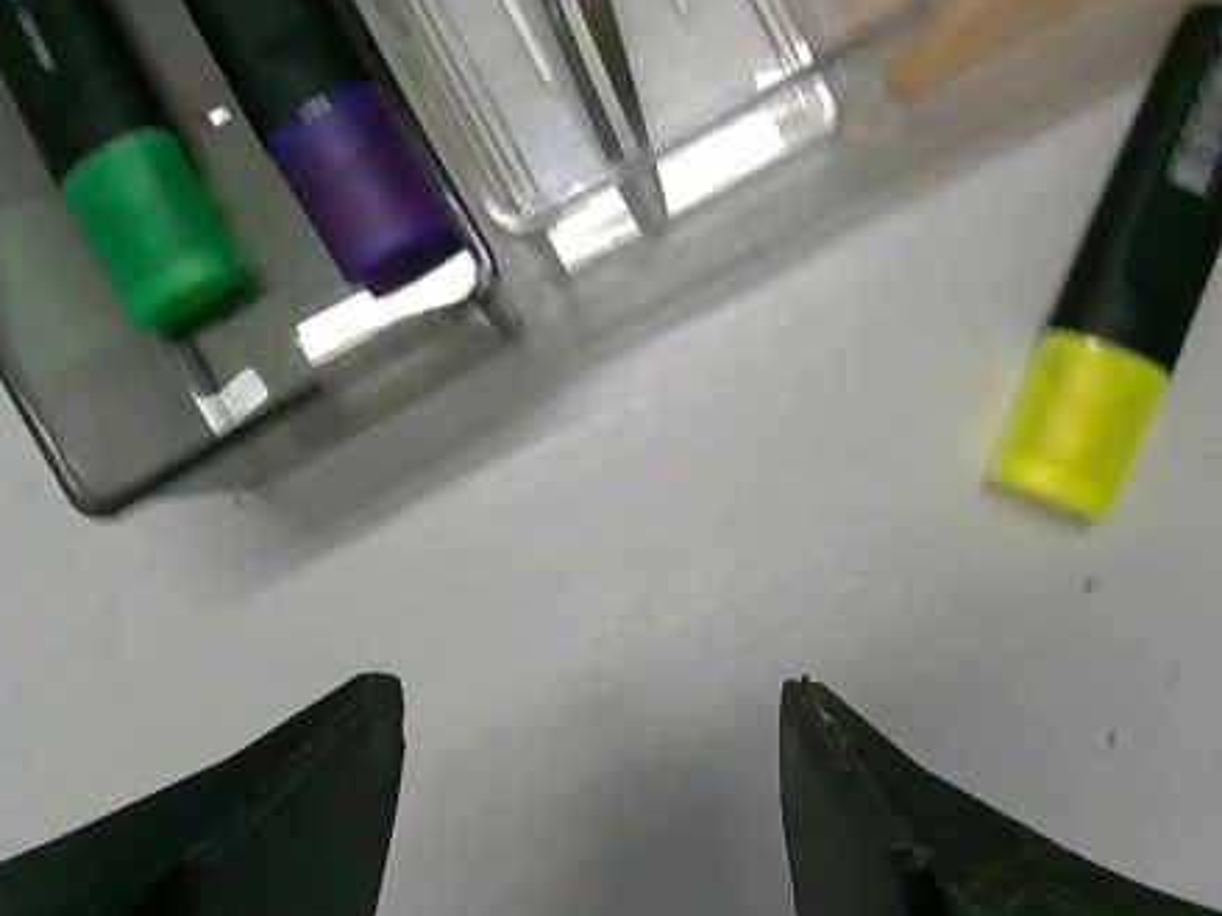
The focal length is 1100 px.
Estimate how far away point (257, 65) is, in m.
0.214
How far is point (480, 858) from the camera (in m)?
0.247
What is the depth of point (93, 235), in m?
0.221
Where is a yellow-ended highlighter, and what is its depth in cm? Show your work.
Location: (1120, 327)
Edge pixels: (1089, 234), (1207, 285)
Apparent size = sqrt((1207 - 1089)**2 + (285 - 234)**2) = 129 px
Real size ~ 2.6 cm
Depth = focal length * real size / apparent size = 1100 * 2.6 / 129 = 22.2 cm
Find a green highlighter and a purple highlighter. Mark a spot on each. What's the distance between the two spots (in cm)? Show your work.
Green highlighter: at (68, 62), depth ~ 21.7 cm
Purple highlighter: at (315, 104), depth ~ 21.4 cm
Difference across the image ~ 5.2 cm
Depth difference = 21.7 - 21.4 = 0.3 cm
Total distance = sqrt(difference across the image**2 + depth difference**2) = sqrt(5.2**2 + 0.3**2) = 5.2 cm
